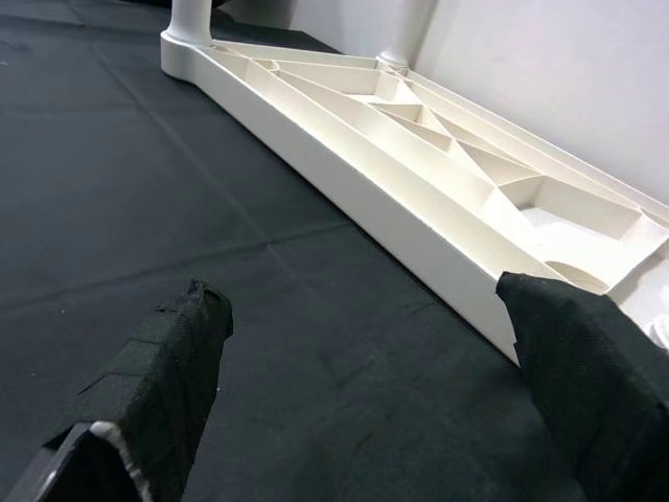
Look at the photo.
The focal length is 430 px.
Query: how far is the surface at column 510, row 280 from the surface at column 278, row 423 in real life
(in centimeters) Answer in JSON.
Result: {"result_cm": 11.8}
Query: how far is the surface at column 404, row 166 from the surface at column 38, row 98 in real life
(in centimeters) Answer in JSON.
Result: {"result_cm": 29.3}
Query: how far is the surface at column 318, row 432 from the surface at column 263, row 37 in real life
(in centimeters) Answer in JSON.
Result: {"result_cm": 67.6}
